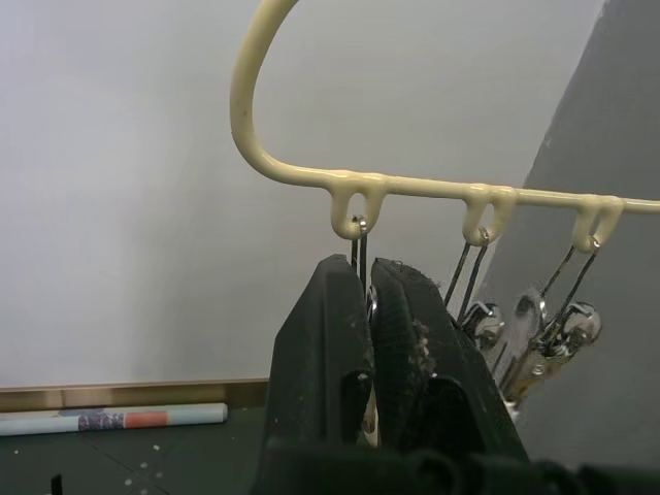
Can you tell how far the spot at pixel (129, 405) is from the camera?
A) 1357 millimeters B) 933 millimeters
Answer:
B)
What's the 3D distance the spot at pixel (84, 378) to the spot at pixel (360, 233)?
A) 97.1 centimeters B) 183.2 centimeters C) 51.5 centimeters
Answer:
A)
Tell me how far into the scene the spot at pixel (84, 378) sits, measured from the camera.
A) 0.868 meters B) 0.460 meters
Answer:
A)
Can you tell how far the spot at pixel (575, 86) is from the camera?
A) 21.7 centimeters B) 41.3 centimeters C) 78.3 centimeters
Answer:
C)
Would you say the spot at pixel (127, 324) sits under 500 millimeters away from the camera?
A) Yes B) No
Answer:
B)
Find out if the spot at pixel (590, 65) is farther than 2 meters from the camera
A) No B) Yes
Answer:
A)
